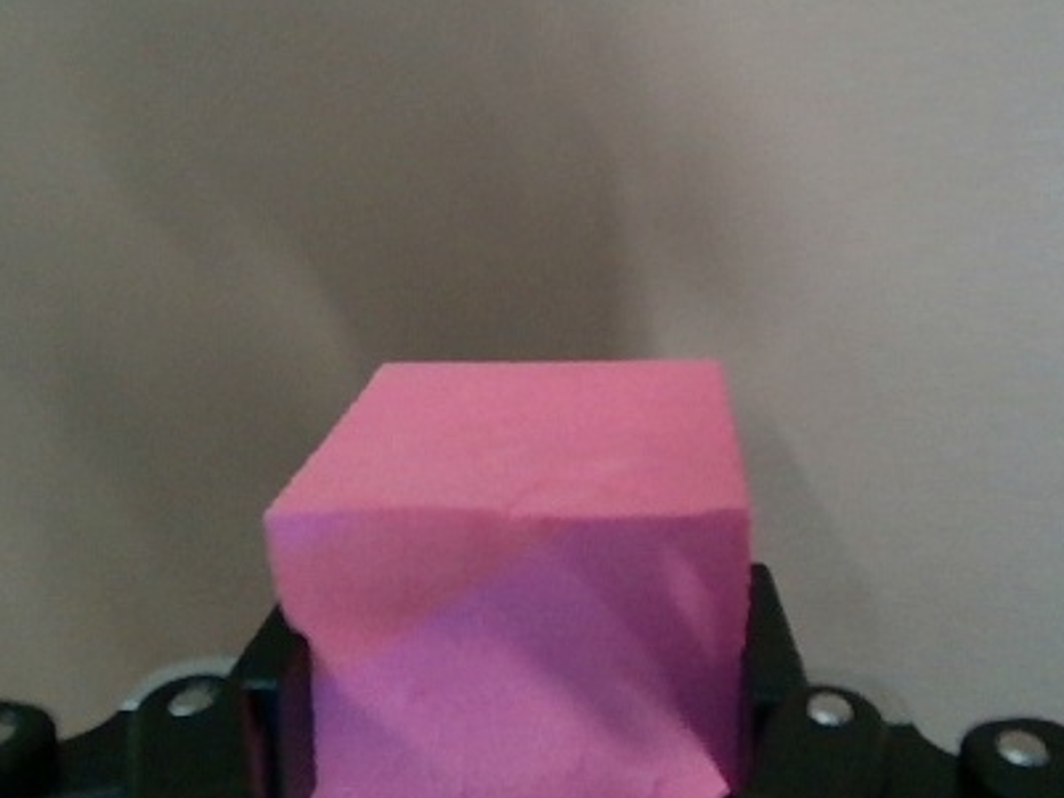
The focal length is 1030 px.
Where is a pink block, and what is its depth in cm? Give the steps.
Position in the image: (508, 547)
Edges: (290, 620), (744, 620)
Span in the image = 744 - 290 = 454 px
True span: about 5.8 cm
Depth = focal length * true span / span in the image = 1030 * 5.8 / 454 = 13.2 cm
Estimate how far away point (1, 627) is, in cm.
30.0
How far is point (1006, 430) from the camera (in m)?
0.216
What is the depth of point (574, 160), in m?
0.221
